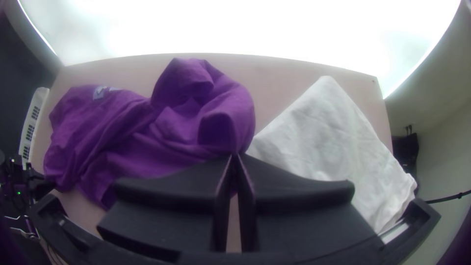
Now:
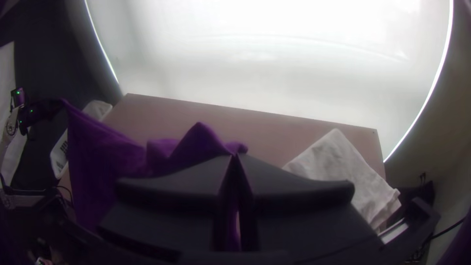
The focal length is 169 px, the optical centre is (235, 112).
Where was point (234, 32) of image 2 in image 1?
out of view
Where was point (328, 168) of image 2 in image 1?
[322, 148]
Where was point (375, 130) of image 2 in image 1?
[375, 78]
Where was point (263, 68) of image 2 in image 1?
out of view
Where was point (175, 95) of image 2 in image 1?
[109, 52]
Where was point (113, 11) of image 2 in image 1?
out of view
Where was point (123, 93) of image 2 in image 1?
[64, 65]
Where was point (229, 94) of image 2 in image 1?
[166, 35]
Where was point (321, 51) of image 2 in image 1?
out of view
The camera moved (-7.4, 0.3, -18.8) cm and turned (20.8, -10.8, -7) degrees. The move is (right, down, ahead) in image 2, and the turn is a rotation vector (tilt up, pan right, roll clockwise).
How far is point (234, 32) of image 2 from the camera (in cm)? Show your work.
In image 1: out of view, so can't triangulate
Estimated depth ≈ 54.0 cm
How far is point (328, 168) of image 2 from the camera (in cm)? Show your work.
In image 1: (322, 148)
Lens distortion: too large to triangulate
Estimated depth ≈ 34.4 cm
